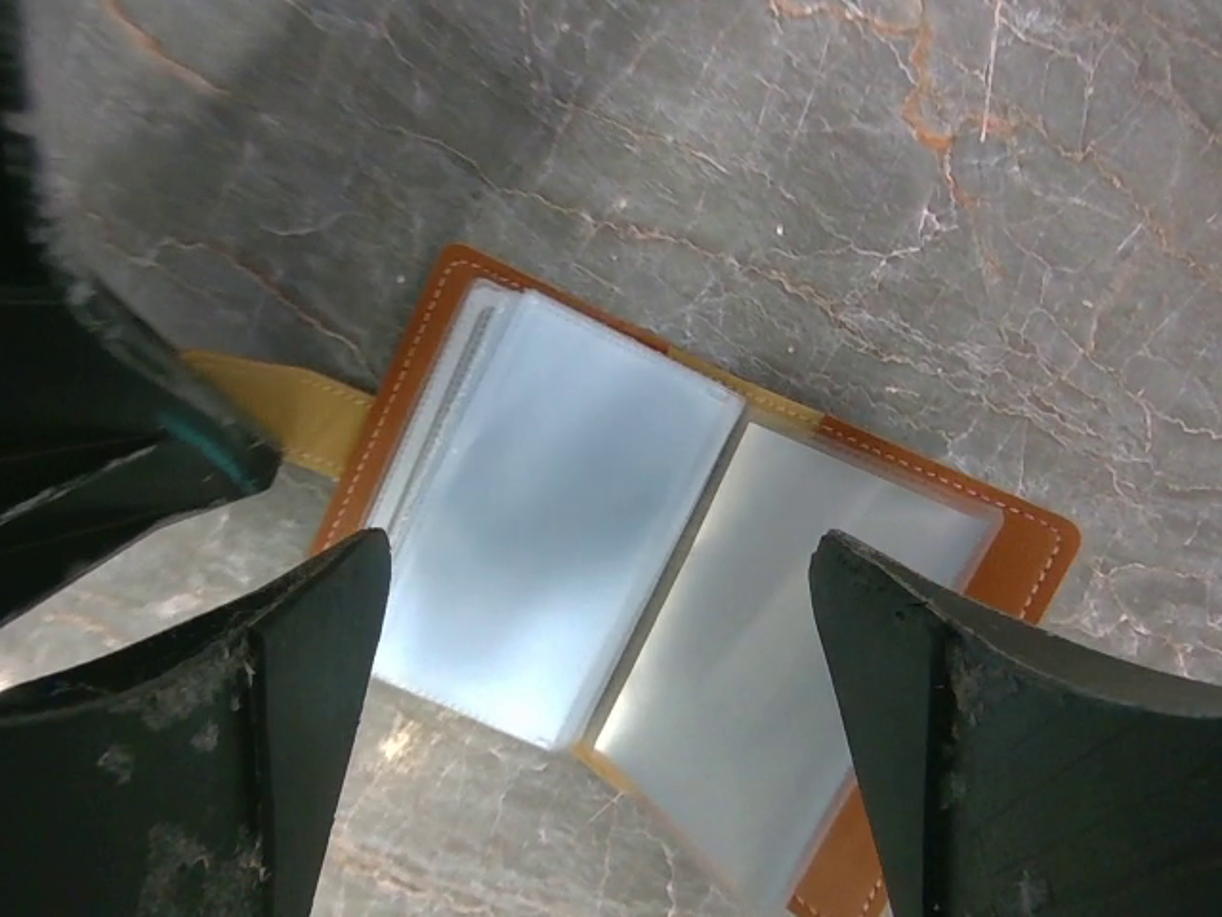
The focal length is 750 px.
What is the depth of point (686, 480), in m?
0.17
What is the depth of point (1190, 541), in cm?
21.1
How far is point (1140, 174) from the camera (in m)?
0.19
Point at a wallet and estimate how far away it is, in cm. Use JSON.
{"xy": [604, 511], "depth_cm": 17.3}
